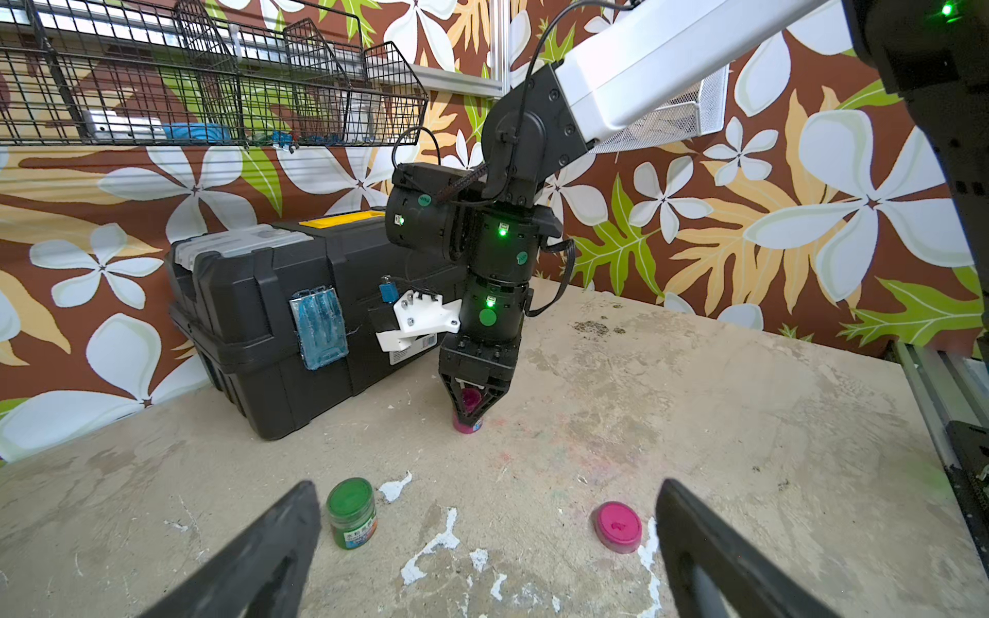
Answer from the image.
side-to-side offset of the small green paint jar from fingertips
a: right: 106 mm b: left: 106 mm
b

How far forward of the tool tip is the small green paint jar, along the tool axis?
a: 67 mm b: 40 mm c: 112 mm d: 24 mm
c

